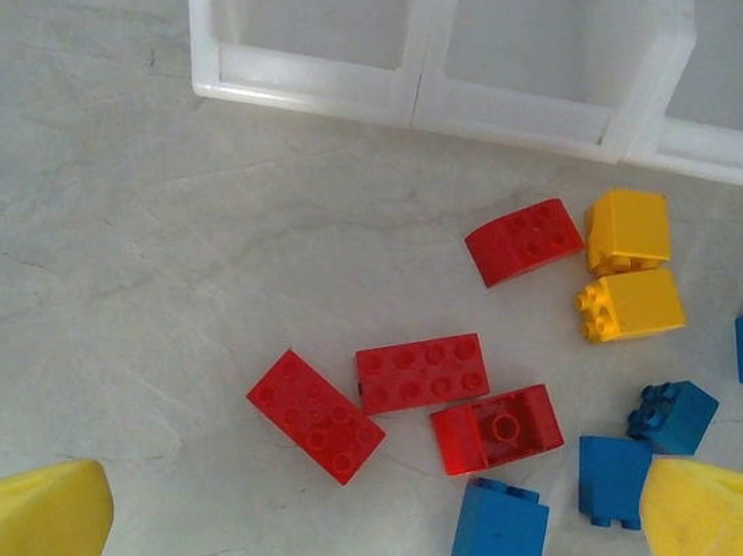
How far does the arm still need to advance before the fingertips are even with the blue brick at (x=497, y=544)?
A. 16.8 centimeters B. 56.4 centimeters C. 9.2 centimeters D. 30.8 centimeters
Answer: C
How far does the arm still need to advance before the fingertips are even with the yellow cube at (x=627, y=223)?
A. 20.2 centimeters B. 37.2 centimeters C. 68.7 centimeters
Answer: A
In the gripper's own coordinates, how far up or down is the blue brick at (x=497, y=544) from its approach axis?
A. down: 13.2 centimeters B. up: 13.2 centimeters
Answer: A
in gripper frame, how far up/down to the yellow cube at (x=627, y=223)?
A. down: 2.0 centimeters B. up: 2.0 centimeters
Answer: A
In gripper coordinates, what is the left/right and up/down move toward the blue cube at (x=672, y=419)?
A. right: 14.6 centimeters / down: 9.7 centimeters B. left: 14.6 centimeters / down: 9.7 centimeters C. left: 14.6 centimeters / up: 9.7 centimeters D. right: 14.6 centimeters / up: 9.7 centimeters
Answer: A
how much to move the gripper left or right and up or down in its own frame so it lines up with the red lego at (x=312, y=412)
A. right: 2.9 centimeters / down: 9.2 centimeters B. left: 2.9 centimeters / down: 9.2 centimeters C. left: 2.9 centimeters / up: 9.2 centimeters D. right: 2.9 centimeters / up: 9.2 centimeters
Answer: B
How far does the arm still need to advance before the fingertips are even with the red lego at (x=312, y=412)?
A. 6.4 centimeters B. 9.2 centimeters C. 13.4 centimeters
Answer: C
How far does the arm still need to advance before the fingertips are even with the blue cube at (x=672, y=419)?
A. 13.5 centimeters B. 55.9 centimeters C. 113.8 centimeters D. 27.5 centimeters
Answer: A
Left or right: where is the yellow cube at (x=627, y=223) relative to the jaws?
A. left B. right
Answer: B
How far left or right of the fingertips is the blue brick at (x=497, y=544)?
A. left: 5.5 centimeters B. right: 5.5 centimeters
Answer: B
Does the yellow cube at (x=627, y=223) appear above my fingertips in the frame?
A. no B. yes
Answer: B
